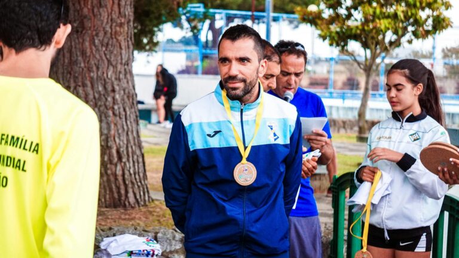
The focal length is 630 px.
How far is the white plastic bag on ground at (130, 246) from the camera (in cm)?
387.5
